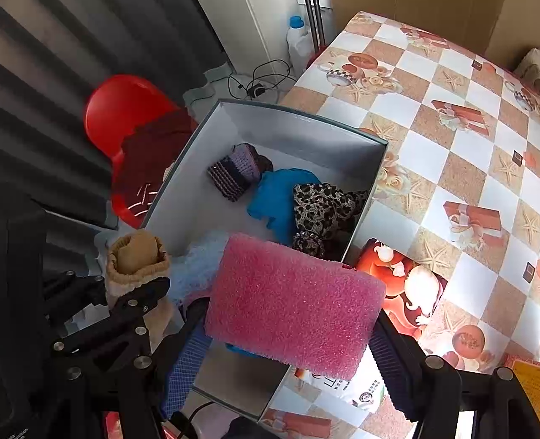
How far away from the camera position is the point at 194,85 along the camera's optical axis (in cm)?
109.8

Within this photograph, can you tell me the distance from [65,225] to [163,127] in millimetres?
587

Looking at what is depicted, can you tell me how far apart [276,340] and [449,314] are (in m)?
0.259

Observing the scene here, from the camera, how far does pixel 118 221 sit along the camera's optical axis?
1.120 meters

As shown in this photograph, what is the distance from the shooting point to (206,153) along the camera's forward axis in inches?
12.17

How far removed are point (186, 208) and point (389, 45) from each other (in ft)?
1.477

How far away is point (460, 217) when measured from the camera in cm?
26.6

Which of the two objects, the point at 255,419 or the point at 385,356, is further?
the point at 255,419

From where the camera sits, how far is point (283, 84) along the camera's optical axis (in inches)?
43.05

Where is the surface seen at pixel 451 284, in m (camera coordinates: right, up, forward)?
(0.216, -0.073, 0.248)

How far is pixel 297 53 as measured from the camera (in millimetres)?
913

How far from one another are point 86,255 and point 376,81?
4.135ft

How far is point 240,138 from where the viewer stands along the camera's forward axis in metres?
0.364

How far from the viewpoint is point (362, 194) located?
0.250 meters

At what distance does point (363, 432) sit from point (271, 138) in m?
0.390

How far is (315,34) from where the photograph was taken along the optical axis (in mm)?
750

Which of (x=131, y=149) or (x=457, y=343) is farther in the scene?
(x=131, y=149)

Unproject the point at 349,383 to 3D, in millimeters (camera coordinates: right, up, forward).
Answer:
(71, -149, 195)

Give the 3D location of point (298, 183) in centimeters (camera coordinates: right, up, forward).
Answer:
(3.0, 3.9, 27.5)

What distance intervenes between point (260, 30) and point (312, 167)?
2.798ft

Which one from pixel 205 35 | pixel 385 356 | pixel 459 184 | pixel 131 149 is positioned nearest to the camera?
pixel 385 356

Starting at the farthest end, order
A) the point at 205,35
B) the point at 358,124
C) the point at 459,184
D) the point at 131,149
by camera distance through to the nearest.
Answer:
the point at 205,35 > the point at 131,149 > the point at 358,124 > the point at 459,184

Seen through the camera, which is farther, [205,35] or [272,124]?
[205,35]
